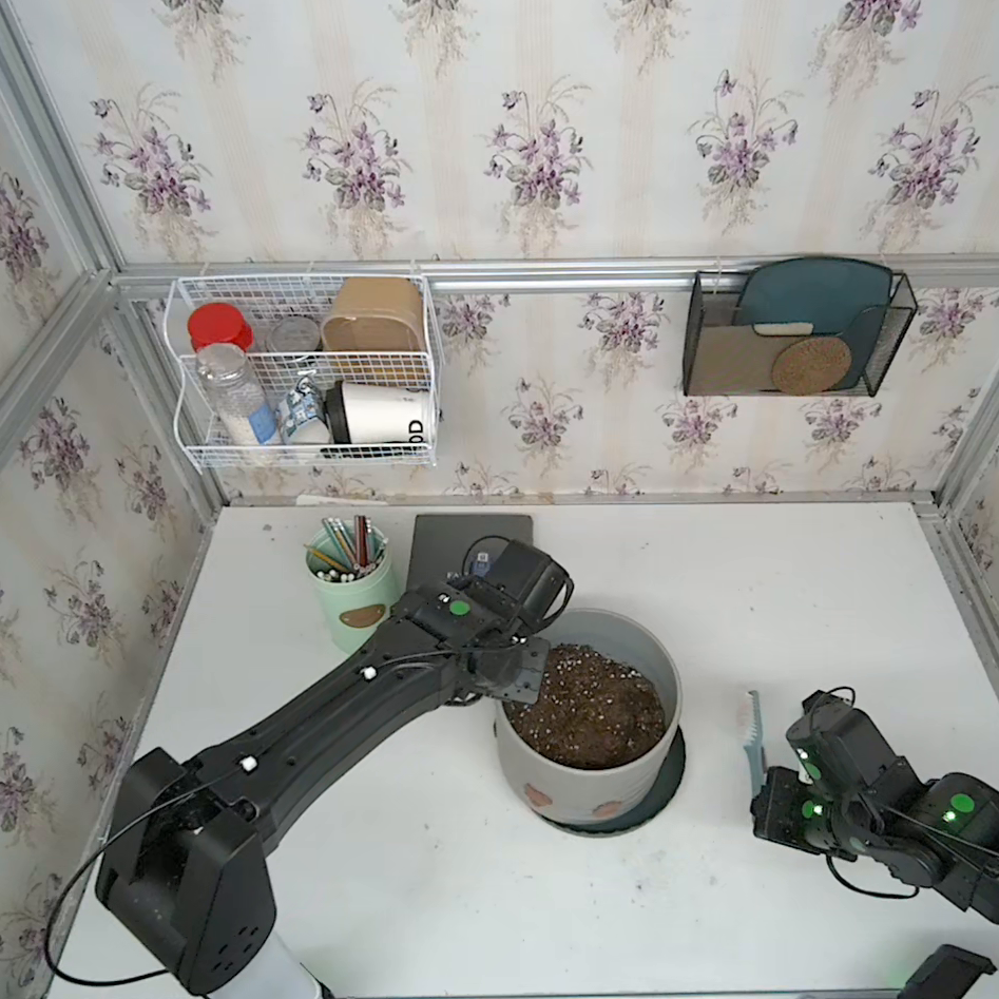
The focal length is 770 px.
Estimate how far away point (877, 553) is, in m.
1.180
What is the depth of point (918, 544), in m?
1.181
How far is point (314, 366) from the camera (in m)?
0.949
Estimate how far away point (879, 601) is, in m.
1.106
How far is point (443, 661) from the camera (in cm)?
55.0
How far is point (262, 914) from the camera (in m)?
0.462
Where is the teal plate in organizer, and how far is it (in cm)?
(839, 296), 92.4 cm
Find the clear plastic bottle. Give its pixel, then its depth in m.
(228, 376), 0.859 m
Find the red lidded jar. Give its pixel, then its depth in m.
(216, 321), 0.938 m
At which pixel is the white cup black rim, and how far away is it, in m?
(353, 414), 0.946 m
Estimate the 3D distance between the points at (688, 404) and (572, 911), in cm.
72.0
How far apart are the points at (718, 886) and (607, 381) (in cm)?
69.1
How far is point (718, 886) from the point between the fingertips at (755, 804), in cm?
12.1
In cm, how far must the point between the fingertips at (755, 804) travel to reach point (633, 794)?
12.7
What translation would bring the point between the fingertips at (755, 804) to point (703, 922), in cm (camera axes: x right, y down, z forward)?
-4.8, 13.9, 3.5
